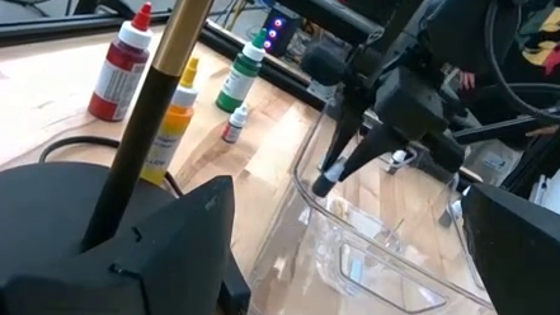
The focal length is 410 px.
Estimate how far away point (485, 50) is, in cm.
29.8
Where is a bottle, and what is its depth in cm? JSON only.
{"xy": [127, 55], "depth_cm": 39.2}
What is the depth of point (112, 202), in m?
0.219
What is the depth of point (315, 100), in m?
0.781
